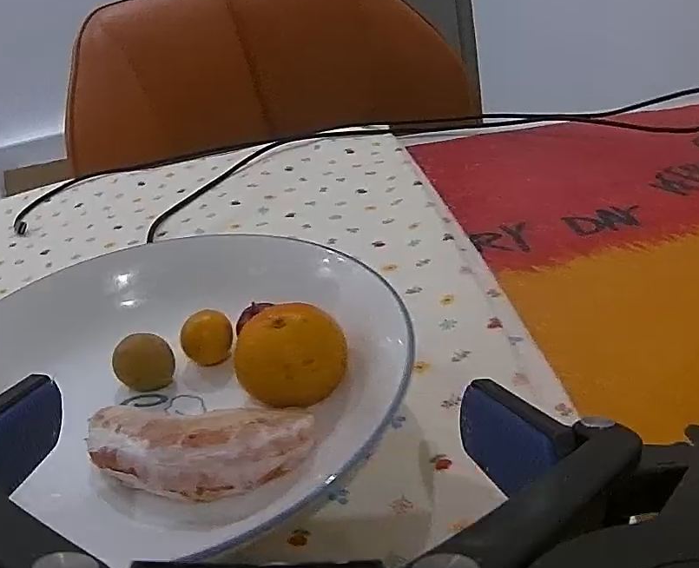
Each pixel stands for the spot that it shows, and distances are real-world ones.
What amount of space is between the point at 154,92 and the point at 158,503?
1.757 ft

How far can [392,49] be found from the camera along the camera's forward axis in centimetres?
73.6

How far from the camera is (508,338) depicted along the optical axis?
27.1cm

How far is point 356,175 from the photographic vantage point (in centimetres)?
48.3

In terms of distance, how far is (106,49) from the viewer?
62.0 centimetres

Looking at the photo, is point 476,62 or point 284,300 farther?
point 476,62

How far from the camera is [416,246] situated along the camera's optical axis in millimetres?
364

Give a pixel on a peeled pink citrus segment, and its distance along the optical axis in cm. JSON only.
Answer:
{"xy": [201, 451], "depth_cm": 20.8}

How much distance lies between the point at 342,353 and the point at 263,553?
0.081 meters

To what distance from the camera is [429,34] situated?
28.91 inches

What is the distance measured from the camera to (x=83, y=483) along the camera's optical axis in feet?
0.737

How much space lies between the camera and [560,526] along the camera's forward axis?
7.0cm

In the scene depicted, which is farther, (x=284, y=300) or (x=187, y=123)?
(x=187, y=123)

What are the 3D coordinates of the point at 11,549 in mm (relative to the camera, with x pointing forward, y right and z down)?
(57, -34, 29)

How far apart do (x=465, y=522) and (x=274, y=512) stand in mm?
68

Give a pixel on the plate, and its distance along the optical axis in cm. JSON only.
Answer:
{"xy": [82, 314], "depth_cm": 29.9}

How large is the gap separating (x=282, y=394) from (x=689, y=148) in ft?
1.264

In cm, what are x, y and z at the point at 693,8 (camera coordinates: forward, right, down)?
(79.0, 51.7, -38.1)

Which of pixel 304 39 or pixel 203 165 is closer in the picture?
pixel 203 165
